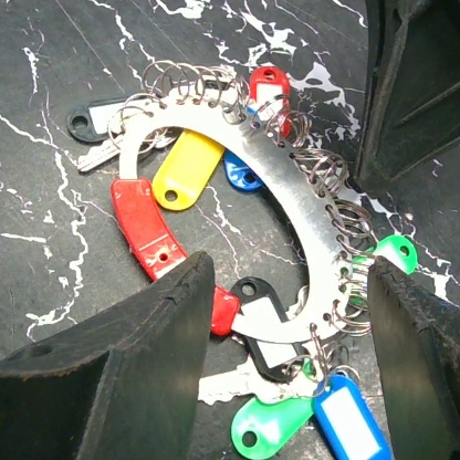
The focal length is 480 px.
1. What width must the gripper clear to close on the yellow key? Tell me briefly.
Best guess: 0.9 inches.
2. Before I go further, how long is the yellow key? Tell me briefly.
Maybe 1.5 inches.
3. From the camera, how far is the yellow key? Tell me briefly.
9.0 inches.
4. What is the depth value of the white label at (345, 418)? Tell me briefly.
Close to 7.9 inches.
5. Say how far the white label at (345, 418) is from the green tag at (264, 426). Tell me briefly.
Approximately 1.4 inches.
